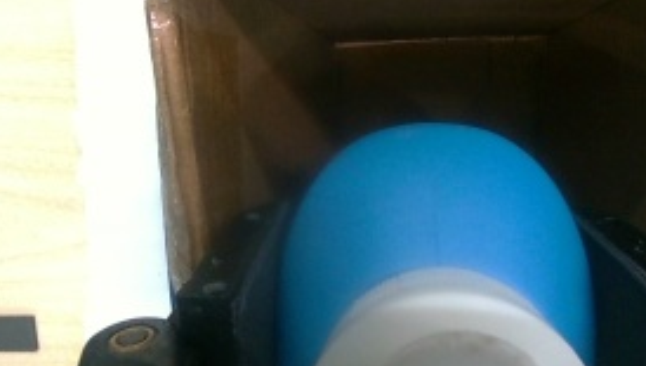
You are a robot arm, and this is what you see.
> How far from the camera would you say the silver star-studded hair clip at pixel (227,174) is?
I can't see the silver star-studded hair clip here.
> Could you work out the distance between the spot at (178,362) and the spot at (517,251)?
5.1 cm.
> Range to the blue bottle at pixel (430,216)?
8.1 cm.
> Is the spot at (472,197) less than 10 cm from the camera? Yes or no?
Yes.
